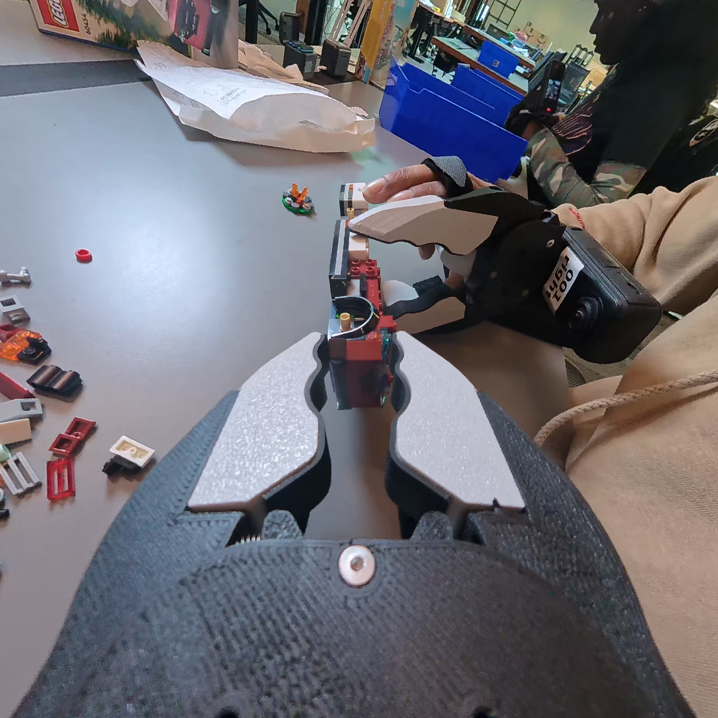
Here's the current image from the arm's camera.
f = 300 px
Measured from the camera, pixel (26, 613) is 4 inches away.
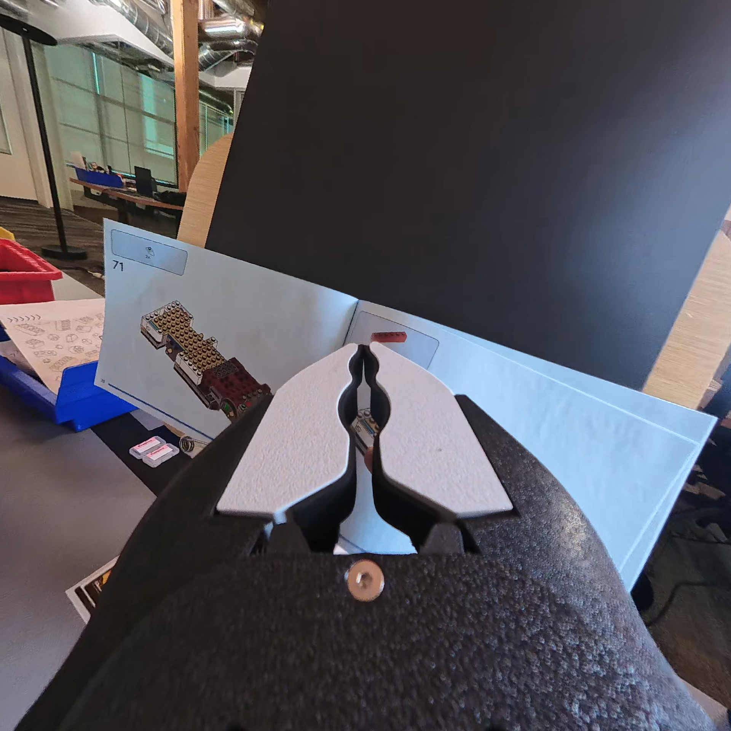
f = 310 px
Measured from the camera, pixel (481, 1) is 7 inches away.
